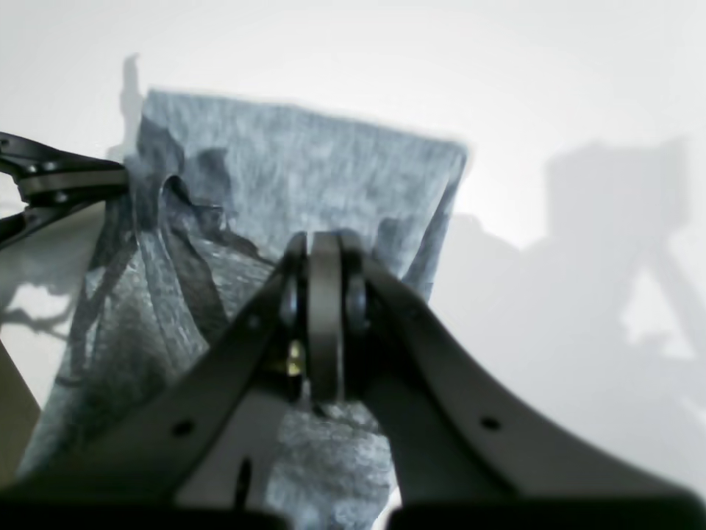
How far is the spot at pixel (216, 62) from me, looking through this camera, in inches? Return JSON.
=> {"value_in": 8.3}
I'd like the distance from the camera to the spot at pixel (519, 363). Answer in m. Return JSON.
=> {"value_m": 0.164}
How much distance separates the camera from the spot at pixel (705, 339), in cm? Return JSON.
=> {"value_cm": 14.9}
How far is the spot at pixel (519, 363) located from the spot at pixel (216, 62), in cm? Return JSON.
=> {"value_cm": 20.7}
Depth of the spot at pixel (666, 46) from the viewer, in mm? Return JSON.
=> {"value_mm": 156}
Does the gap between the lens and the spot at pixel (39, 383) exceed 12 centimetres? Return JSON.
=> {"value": true}
